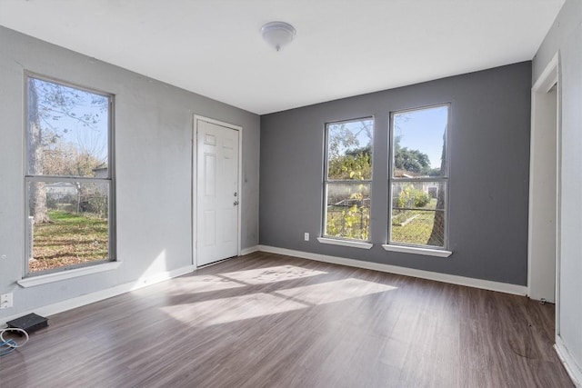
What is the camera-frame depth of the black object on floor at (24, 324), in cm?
225.6
